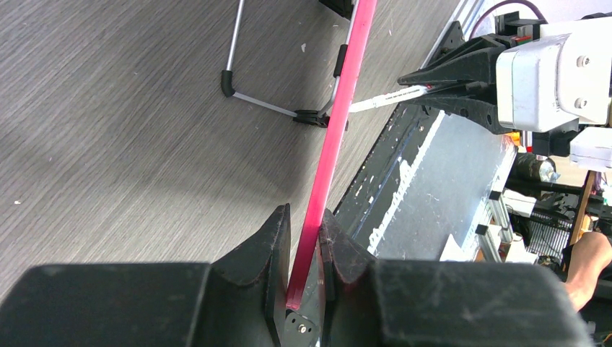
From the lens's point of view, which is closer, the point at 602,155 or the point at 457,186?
the point at 602,155

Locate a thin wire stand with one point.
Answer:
(264, 105)

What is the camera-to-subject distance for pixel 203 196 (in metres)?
0.315

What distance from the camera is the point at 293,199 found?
395mm

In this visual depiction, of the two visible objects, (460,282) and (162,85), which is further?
(162,85)

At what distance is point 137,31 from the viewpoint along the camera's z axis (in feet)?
0.843

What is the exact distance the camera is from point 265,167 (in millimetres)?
361

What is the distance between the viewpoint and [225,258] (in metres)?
0.086

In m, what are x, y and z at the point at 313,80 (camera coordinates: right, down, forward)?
(0.010, -0.119, 0.391)

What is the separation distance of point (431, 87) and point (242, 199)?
22.1 centimetres

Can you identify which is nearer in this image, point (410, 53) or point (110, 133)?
point (110, 133)

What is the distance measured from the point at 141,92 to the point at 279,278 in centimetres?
23.9

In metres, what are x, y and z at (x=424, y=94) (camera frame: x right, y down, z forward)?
(0.108, -0.074, 0.282)

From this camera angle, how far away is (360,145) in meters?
0.469

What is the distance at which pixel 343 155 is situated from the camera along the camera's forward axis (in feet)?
1.462

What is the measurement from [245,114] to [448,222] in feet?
1.876

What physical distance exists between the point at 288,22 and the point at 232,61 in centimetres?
9.0

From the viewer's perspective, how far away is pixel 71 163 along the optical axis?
239mm
